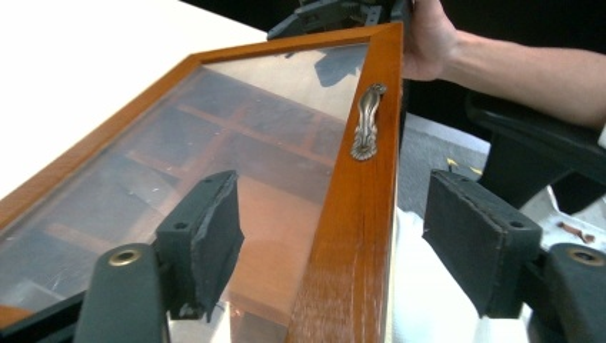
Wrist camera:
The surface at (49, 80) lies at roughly 0.31 meters from the camera.
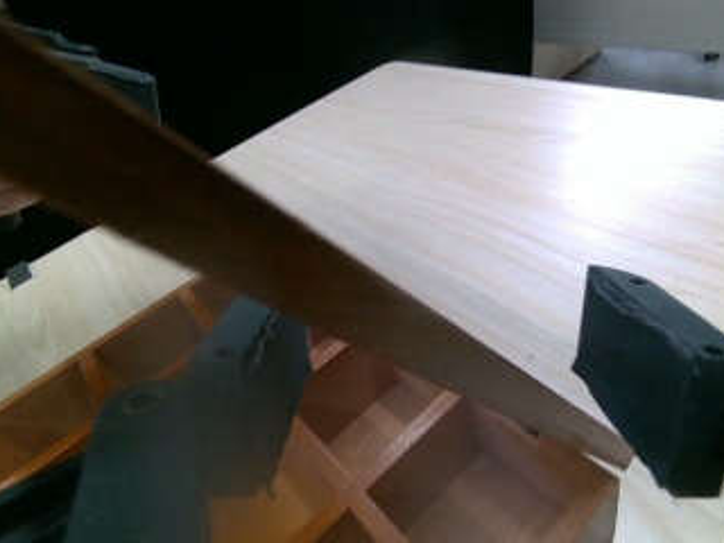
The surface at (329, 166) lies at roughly 0.51 meters from the camera.
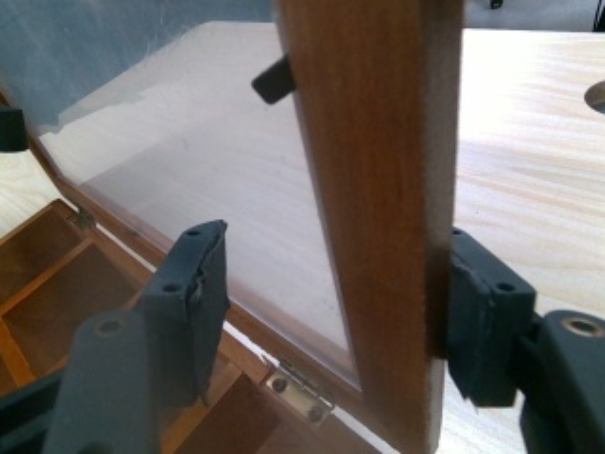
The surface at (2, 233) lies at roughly 0.35 meters from the camera.
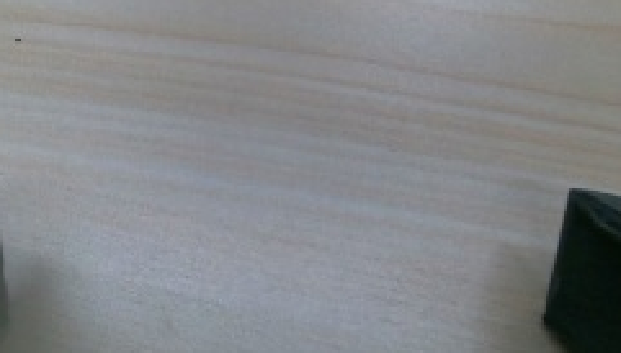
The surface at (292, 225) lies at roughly 0.11 meters from the camera.
